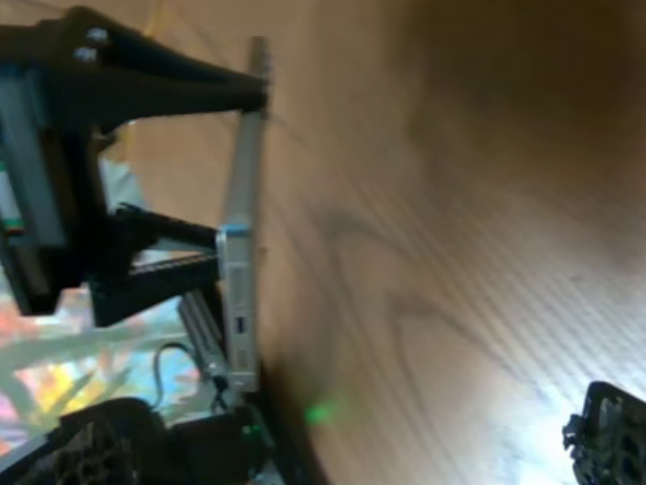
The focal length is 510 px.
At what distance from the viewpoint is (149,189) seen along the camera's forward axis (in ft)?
2.399

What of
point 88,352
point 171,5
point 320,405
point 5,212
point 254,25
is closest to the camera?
point 5,212

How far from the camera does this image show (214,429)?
417 millimetres

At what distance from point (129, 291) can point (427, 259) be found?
0.590 feet

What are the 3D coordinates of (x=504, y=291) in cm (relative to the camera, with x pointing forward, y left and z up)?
(27.5, -9.9, -2.7)

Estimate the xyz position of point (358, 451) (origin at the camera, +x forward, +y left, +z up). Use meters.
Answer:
(0.365, -0.026, -0.151)

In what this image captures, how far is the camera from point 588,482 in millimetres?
89

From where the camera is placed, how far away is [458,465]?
0.295 metres

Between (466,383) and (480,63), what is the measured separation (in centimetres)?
18.5

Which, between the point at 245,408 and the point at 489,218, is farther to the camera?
the point at 245,408

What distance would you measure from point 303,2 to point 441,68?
179 millimetres

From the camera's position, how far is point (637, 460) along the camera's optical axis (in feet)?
0.247

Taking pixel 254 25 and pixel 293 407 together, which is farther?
pixel 254 25

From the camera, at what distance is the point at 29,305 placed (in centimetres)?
20.0

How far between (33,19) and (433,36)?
0.592 m

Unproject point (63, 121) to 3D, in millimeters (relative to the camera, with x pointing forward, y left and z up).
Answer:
(159, 81, 37)

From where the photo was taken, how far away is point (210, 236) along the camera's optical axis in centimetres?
24.9

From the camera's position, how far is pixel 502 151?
10.96 inches

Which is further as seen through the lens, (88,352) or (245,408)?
(88,352)

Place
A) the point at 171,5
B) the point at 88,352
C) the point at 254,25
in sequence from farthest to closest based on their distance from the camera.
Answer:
the point at 88,352 > the point at 171,5 > the point at 254,25

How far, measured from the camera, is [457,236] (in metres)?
0.301

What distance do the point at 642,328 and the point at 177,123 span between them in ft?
1.893

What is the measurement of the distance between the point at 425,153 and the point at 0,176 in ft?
0.765
